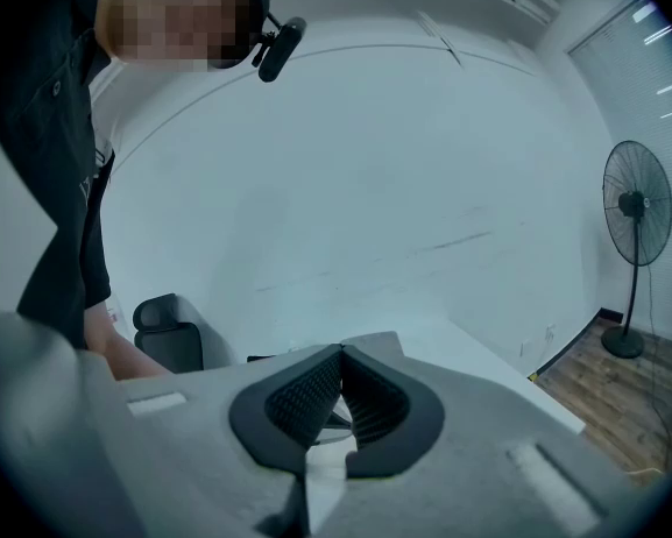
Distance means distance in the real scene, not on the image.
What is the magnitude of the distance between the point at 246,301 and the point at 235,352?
0.289m

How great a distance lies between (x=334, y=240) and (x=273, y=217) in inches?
10.05

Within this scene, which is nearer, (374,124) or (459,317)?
(374,124)

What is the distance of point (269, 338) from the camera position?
72.3 centimetres

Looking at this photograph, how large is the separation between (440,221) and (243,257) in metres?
0.795

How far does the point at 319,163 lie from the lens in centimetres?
60.1

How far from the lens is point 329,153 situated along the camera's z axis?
0.592 meters

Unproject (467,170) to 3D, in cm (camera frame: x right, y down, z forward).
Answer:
(54.4, -40.6, 55.8)

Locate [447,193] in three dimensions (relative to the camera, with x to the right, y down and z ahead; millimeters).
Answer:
(438, -294, 582)

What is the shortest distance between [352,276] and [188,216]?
0.795 metres

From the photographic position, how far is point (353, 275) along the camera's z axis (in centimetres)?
65.6

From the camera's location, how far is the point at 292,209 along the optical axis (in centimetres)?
63.3

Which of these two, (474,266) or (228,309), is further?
(228,309)

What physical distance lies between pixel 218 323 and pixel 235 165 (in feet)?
2.307

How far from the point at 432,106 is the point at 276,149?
696 millimetres

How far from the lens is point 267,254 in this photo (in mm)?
667

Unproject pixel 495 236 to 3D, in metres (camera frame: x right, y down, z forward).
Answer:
(0.691, -0.133, 0.591)

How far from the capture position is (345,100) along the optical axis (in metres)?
0.550

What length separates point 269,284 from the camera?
68.5 cm

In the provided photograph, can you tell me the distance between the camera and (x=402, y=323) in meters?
0.674
